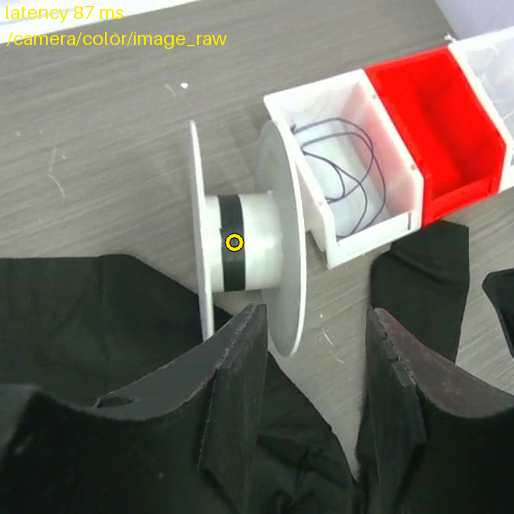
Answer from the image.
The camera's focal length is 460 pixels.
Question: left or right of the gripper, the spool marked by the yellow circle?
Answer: From what I can see, left.

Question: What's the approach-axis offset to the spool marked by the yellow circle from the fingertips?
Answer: The spool marked by the yellow circle: 0.155 m.

